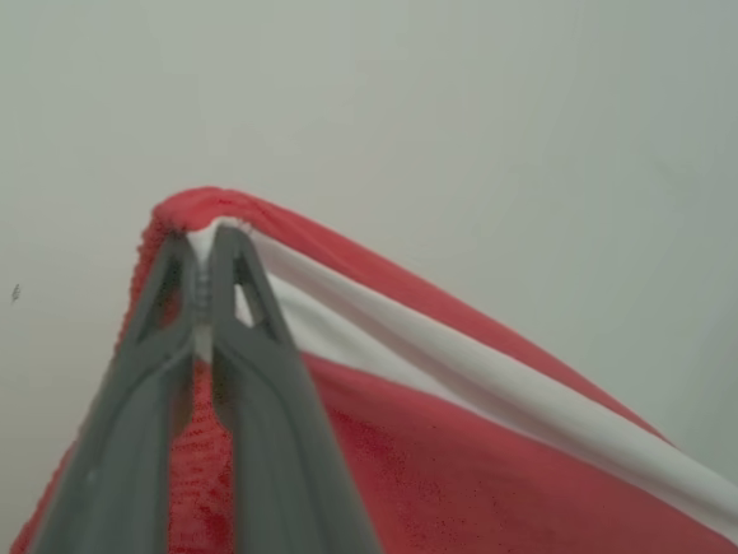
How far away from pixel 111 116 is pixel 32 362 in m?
0.149

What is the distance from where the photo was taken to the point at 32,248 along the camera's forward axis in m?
0.304

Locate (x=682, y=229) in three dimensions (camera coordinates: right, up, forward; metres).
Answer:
(0.249, 0.041, 0.583)

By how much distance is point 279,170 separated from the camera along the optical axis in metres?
0.380

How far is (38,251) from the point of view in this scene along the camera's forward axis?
30.6 cm

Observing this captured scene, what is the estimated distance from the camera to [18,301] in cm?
30.6

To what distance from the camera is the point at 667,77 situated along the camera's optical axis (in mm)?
525

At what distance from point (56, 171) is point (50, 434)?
0.527 feet

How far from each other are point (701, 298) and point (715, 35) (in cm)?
21.5

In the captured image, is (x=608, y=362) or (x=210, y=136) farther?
(x=608, y=362)

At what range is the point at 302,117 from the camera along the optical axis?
1.234ft

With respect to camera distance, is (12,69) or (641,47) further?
(641,47)

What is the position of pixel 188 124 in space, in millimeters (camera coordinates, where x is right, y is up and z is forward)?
(-100, 88, 337)

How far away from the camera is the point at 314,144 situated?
1.269 feet

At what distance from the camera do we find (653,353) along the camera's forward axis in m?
0.591

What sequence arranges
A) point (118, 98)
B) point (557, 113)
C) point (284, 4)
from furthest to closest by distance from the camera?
point (557, 113) > point (284, 4) > point (118, 98)

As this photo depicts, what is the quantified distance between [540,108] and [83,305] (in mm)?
340
